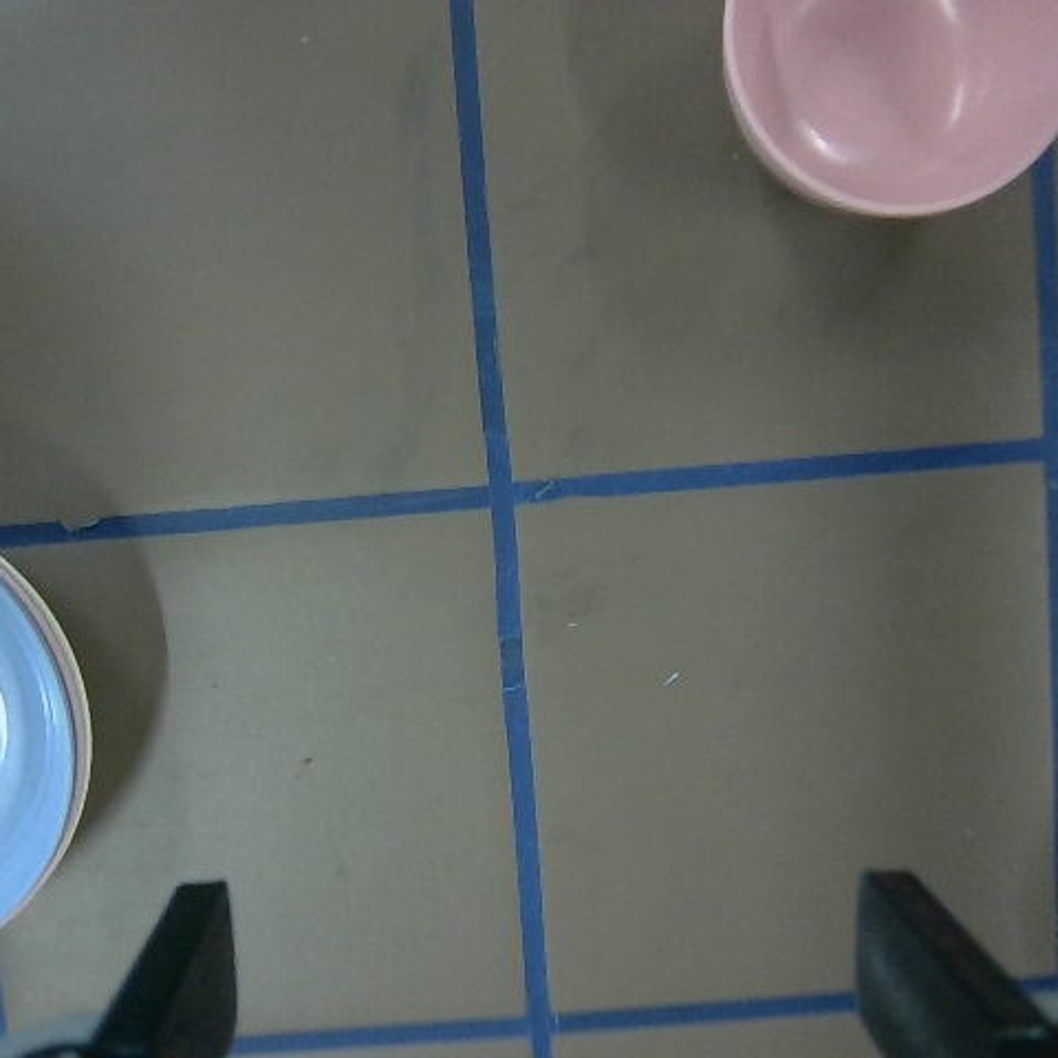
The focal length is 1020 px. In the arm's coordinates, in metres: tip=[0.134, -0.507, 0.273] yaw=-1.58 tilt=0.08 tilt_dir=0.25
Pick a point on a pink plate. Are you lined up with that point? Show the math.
Pink plate: at (891, 109)
Where the gripper would land: (507, 652)
Error right in the picture ≈ 0.162 m
Error up in the picture ≈ 0.225 m
Picture right, in the arm's axes = (cos(yaw), sin(yaw)) = (cos(-1.58), sin(-1.58)) = (-0.009, -1.000)
Picture up, in the arm's axes = (-sin(yaw), cos(yaw)) = (1.000, -0.009)
Move = error right × picture right + error up × picture up = 0.162 × (-0.009, -1.000) + 0.225 × (1.000, -0.009) = (0.224, -0.164) m
New position = tip + move = (0.134, -0.507) + (0.224, -0.164) = (0.358, -0.671) m
Length of the move = √(0.224² + (-0.164)²) = 0.278 m
Lined up (within 0.02 m)? 0.278 ≥ 0.02, so no
